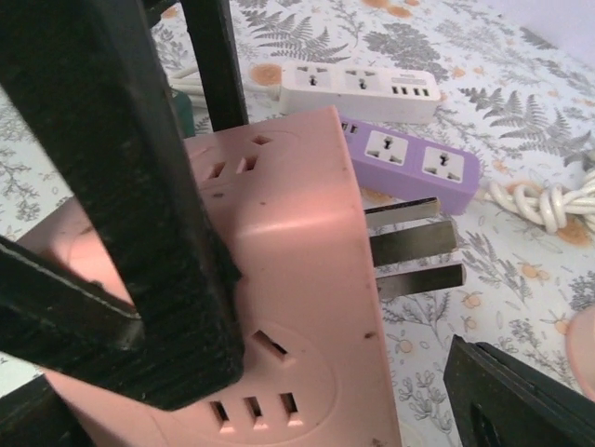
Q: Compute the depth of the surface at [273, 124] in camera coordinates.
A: About 9.2 cm from the camera.
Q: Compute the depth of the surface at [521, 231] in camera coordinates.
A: About 34.9 cm from the camera.
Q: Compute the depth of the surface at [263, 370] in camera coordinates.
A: About 6.4 cm from the camera.
